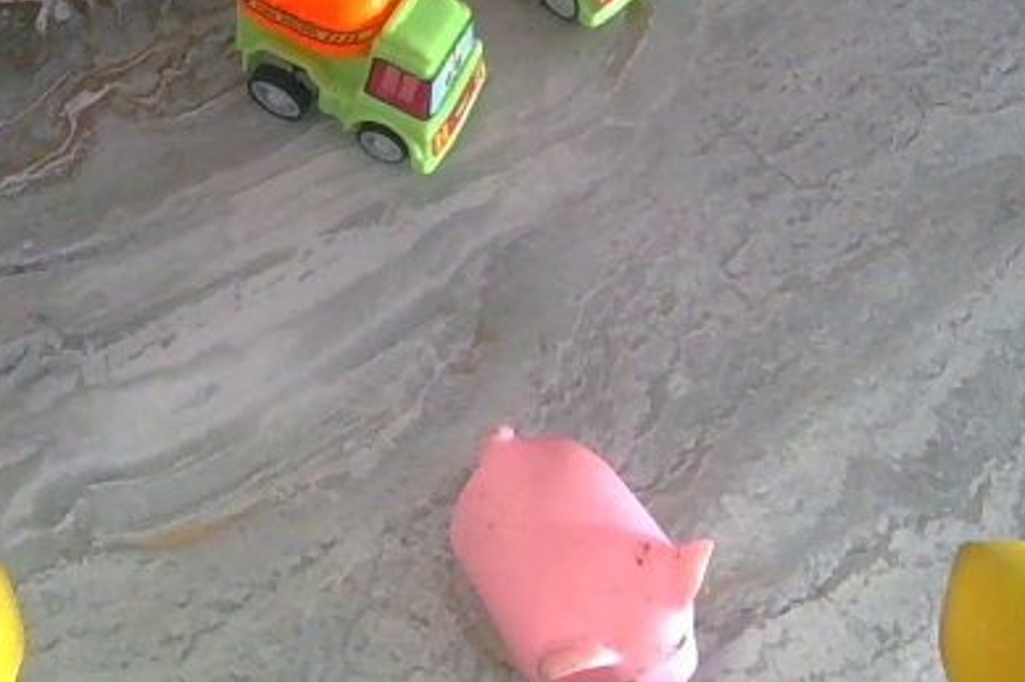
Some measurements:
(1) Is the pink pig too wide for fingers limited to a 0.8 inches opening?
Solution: Yes.
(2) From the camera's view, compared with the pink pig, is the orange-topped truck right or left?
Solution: left
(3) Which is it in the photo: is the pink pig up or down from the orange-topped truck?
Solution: down
